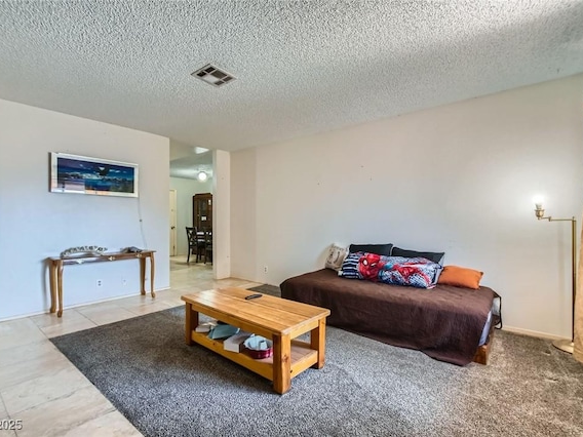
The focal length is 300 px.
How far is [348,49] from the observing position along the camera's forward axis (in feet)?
7.75

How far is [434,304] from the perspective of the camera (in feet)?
8.61

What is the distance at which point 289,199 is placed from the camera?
5.00 m

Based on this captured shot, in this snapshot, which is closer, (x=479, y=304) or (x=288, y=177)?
(x=479, y=304)

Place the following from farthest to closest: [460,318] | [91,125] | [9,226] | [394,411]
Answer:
[91,125], [9,226], [460,318], [394,411]

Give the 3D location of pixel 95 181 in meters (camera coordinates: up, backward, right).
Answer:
(0.51, -4.06, -2.64)

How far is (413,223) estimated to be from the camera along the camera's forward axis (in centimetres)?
373

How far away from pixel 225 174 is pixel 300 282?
10.5 ft

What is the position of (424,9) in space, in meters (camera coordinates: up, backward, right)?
(1.35, -1.94, 0.86)

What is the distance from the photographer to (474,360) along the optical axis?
7.94 feet

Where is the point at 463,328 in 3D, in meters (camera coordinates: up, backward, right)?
(-0.89, -2.42, 1.39)

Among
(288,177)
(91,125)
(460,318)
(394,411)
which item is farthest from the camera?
(288,177)

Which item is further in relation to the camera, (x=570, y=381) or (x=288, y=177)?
(x=288, y=177)

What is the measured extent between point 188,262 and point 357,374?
634cm

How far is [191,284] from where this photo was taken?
5.18 m

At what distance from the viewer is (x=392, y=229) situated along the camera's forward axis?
3890 mm

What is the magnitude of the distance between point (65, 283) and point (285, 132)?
3.61 m

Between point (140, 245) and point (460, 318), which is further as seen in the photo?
point (140, 245)

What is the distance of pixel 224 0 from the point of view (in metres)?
1.84

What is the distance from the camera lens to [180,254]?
929 centimetres

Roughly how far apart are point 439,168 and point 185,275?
4.96 meters

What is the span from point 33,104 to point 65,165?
0.74m

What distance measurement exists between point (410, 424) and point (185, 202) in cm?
867
